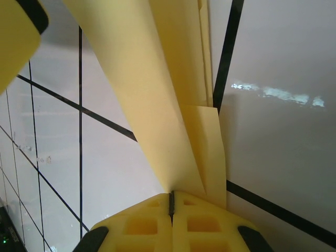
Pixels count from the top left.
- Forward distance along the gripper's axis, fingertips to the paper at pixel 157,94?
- 0.014m
